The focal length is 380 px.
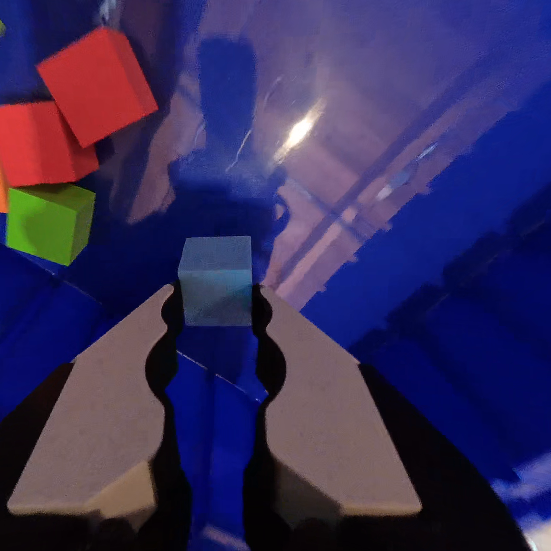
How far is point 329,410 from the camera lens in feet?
0.265

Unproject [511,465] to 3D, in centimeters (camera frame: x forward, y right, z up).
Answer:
(13.9, 7.9, -6.7)

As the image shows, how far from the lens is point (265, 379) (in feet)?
0.347

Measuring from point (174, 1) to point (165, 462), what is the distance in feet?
0.499

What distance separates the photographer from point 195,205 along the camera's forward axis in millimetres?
174

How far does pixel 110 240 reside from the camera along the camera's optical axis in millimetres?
175

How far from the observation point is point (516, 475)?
0.136 metres

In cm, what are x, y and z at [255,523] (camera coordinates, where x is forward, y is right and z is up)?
(14.8, -0.9, -10.4)

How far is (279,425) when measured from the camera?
0.247 ft

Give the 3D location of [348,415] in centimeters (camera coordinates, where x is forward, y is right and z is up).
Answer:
(8.0, 1.4, -3.0)

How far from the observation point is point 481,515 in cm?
6.3

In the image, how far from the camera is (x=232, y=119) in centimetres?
16.2

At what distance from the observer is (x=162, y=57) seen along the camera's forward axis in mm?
150
